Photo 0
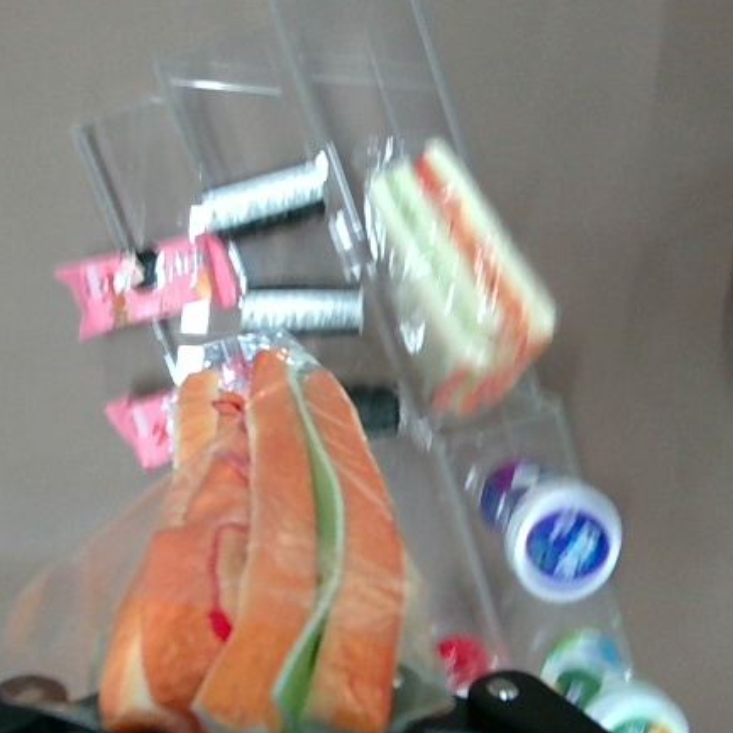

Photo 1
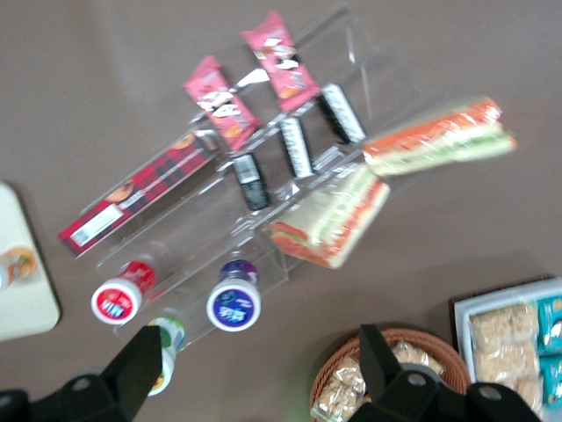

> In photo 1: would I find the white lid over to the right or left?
Left
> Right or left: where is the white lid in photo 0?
Right
